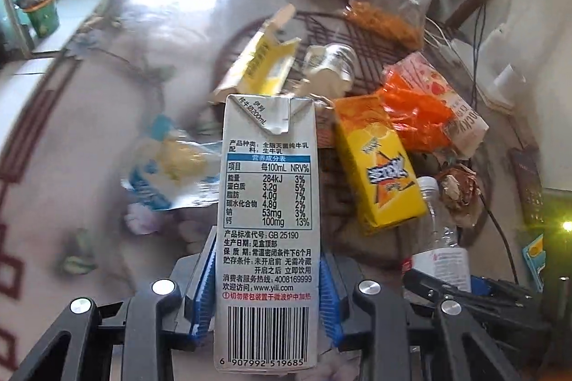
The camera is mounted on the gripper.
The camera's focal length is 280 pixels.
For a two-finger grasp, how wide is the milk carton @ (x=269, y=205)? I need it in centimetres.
Approximately 3.8 cm
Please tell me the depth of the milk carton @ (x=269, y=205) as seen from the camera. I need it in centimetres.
Approximately 10.6 cm
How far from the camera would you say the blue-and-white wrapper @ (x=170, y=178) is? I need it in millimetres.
Approximately 225 mm
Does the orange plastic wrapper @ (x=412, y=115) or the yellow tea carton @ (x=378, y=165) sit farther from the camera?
The orange plastic wrapper
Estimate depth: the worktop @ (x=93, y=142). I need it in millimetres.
Approximately 236 mm
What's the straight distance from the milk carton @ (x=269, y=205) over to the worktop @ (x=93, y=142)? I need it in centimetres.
Approximately 21.8 cm
